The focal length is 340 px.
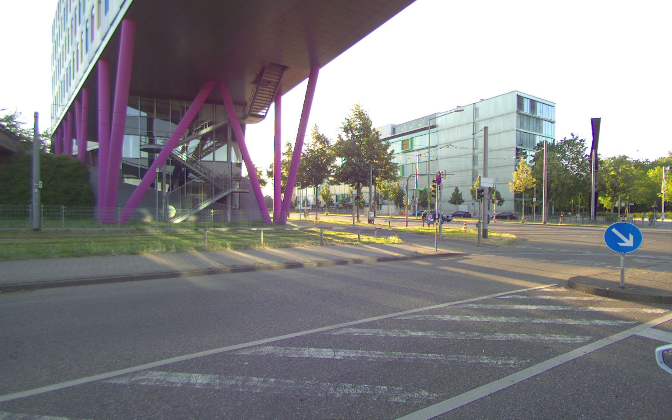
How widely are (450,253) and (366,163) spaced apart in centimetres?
2639

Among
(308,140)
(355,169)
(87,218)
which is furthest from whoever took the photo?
(308,140)

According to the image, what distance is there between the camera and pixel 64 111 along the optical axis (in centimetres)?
4277

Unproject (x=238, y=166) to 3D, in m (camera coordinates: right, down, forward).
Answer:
(-10.39, -4.58, 35.83)

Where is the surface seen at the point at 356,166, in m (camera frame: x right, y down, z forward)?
(1.89, -4.80, 37.14)

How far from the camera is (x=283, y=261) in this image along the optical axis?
396 inches

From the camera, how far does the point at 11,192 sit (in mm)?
26923

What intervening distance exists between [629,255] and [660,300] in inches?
320

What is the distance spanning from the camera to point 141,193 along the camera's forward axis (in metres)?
32.7

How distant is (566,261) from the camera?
11168 mm

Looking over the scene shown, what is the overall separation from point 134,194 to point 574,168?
7438cm

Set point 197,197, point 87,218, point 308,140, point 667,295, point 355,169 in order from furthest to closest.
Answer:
point 308,140
point 355,169
point 197,197
point 87,218
point 667,295

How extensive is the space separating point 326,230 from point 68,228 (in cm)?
1464

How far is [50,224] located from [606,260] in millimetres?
27859

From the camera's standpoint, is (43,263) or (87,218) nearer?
(43,263)

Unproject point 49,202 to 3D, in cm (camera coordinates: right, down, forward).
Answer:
(-2312, -77, 2758)

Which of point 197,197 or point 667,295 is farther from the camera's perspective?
point 197,197

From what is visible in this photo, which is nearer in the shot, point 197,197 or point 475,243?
point 475,243

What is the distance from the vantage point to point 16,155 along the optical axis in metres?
30.6

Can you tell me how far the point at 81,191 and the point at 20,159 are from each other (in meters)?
6.34

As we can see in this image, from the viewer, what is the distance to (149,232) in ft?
63.6

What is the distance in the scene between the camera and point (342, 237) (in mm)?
17863

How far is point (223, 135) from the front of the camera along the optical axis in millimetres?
35355
